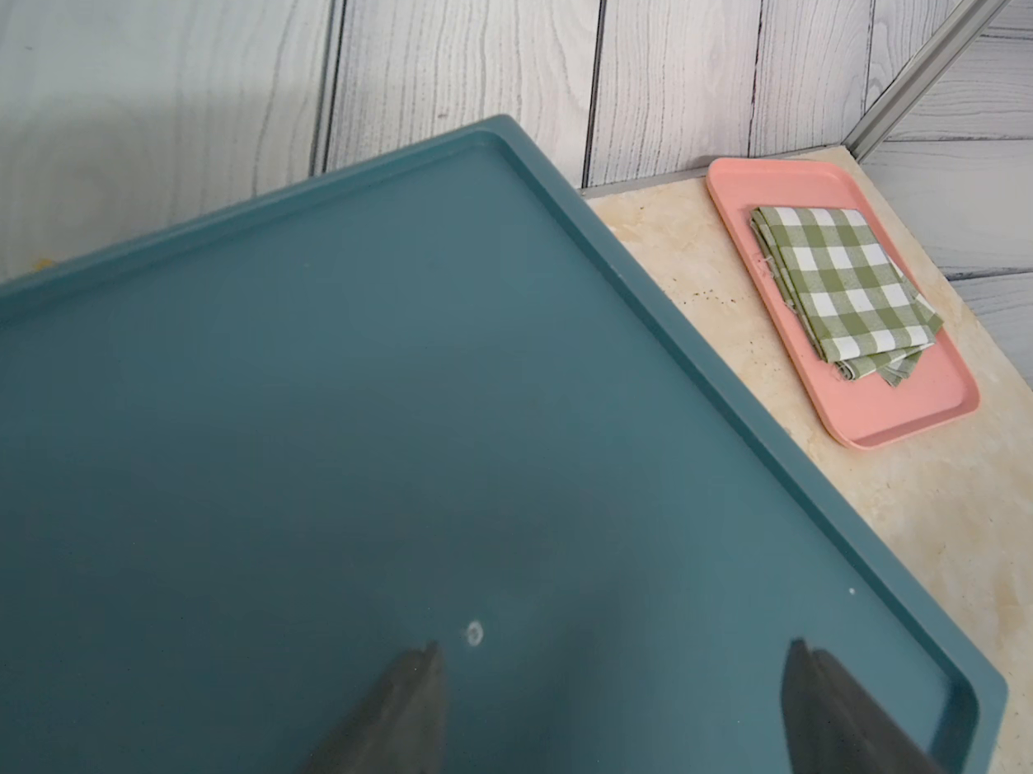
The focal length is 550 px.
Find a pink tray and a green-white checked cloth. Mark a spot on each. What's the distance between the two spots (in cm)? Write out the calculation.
Pink tray: at (868, 415), depth ≈ 49.9 cm
Green-white checked cloth: at (868, 318), depth ≈ 53.7 cm
Gap in the image plane ≈ 8.5 cm
Depth gap = 53.7 - 49.9 = 3.8 cm
Distance = √(gap in the image plane² + depth gap²) = √(8.5² + 3.8²) = 9.3 cm
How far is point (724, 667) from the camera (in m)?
0.117
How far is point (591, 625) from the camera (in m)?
0.111
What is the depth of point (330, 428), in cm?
11.2
